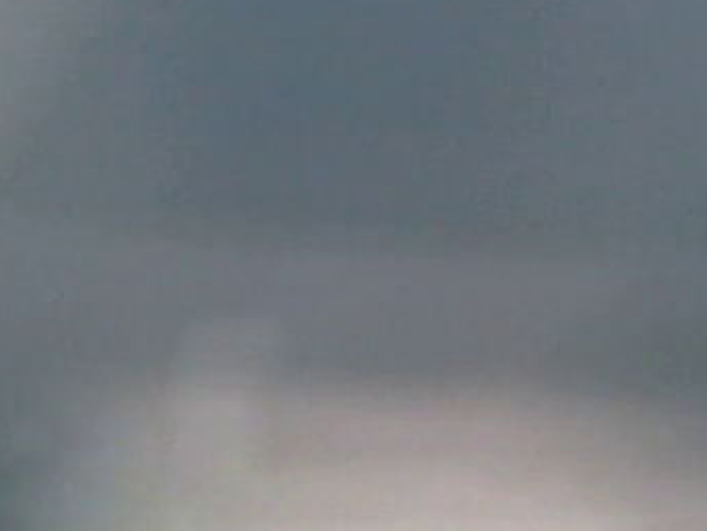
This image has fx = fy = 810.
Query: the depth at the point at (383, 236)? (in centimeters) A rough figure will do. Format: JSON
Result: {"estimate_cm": 9}
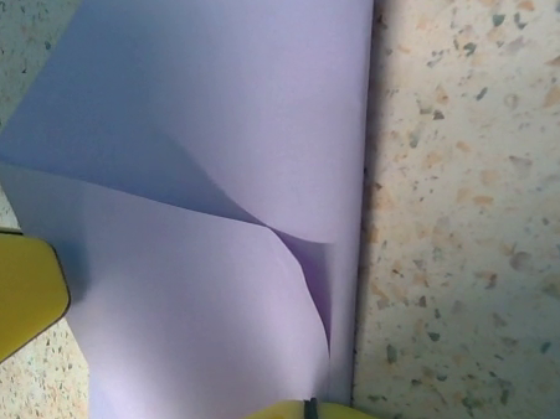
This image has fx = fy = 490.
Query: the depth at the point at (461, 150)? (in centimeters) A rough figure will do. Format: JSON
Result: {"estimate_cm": 7}
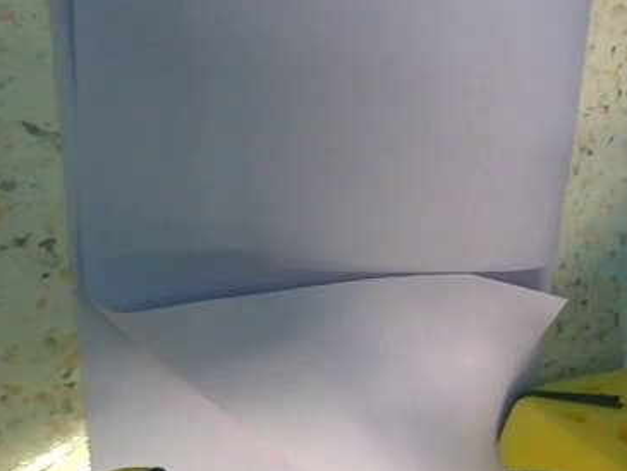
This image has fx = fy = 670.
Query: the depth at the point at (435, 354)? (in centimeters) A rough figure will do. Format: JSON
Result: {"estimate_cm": 14}
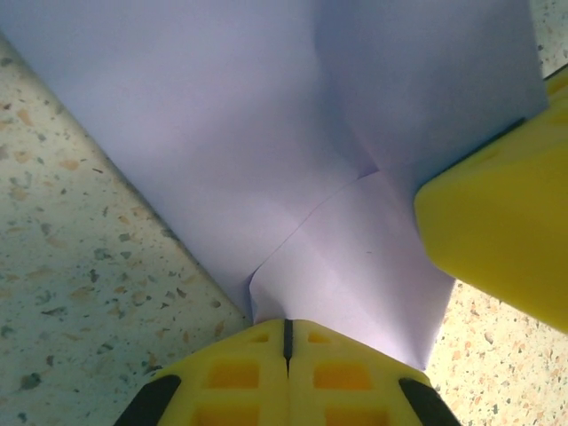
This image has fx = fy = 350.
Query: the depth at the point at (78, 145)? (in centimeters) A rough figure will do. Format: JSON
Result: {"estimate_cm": 7}
